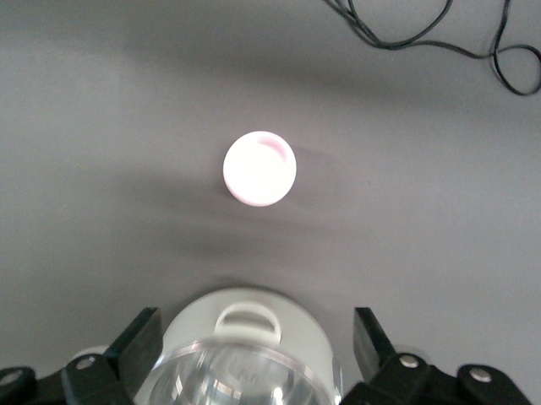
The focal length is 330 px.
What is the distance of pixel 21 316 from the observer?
1.632 feet

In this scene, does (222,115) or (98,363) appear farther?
(222,115)

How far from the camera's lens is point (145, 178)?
0.44 m

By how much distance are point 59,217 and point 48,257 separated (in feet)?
0.22

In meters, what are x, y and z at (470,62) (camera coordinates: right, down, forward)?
(0.238, -0.170, 0.391)

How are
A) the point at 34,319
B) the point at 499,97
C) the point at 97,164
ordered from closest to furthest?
1. the point at 499,97
2. the point at 97,164
3. the point at 34,319

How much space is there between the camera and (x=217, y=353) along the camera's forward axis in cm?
46.2

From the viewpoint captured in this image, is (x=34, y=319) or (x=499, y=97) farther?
(x=34, y=319)

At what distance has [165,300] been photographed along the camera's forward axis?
18.86 inches

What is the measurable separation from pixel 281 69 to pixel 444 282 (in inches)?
14.17

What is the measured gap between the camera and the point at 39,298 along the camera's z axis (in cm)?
48.9

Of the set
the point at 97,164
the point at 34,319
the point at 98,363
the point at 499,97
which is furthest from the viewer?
the point at 34,319

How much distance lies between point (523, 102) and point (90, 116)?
54.9cm

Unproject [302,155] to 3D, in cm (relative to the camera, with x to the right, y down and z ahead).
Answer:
(3.8, -6.2, 42.4)

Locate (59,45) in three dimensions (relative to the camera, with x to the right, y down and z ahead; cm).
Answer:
(-27.0, -20.0, 41.0)

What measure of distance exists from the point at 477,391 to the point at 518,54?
44.4cm

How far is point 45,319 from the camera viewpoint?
1.629 ft

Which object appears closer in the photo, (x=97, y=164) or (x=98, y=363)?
(x=98, y=363)

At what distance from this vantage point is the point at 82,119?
42.8 centimetres

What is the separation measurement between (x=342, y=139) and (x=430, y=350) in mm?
335

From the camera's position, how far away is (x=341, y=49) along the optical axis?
395mm

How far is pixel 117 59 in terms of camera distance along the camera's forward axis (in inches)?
16.14

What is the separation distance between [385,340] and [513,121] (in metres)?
0.41
